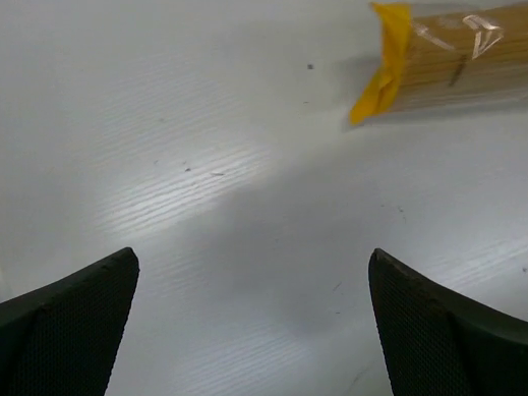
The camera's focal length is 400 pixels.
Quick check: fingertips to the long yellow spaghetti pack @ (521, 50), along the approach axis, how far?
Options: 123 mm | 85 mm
123 mm
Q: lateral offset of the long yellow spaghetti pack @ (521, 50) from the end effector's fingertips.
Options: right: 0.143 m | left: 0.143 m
right: 0.143 m
